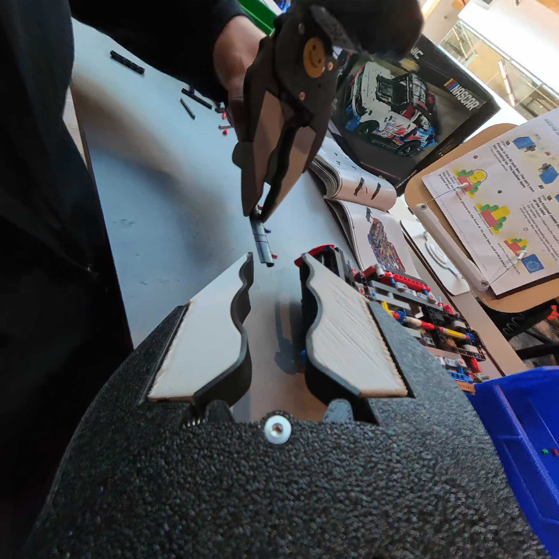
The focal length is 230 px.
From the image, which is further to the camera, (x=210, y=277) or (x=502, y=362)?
(x=502, y=362)

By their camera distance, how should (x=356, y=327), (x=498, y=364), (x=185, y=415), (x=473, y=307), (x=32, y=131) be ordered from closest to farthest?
(x=185, y=415) < (x=356, y=327) < (x=32, y=131) < (x=498, y=364) < (x=473, y=307)

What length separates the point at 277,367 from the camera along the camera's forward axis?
0.698ft

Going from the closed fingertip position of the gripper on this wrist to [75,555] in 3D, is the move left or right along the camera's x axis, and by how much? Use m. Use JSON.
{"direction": "left", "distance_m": 0.031}

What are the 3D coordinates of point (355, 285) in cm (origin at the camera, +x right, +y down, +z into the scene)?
(7.6, 0.6, 23.3)

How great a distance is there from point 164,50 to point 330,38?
0.524 feet

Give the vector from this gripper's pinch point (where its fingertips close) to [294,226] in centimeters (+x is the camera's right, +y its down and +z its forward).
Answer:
(2.2, -6.4, 19.2)

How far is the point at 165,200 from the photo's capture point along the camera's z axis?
243 millimetres

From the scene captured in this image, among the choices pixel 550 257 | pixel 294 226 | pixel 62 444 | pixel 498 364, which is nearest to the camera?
pixel 62 444

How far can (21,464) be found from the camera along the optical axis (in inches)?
5.79

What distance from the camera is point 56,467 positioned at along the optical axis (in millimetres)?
167

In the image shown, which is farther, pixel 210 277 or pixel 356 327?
pixel 210 277

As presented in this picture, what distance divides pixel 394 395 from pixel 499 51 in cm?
808.0

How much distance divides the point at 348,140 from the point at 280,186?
61.9cm

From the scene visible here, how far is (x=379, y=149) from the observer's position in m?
0.640

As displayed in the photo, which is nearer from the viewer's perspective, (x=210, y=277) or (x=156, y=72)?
(x=210, y=277)

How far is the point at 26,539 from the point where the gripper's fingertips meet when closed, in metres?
0.264

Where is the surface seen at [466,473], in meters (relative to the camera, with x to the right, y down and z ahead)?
(0.039, 0.040, 0.049)

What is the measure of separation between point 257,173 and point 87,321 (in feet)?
0.577

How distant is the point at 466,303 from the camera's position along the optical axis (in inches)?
22.20

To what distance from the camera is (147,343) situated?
7.7 centimetres

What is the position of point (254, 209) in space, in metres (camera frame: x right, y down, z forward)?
(-0.025, -0.071, 0.240)

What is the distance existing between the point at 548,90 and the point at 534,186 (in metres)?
7.023

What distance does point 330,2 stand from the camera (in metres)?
0.161

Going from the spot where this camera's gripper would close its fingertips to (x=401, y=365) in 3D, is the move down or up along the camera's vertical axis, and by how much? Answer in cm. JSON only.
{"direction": "down", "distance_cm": 4.0}

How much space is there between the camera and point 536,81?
454.5 centimetres

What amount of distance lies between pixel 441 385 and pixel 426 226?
539mm
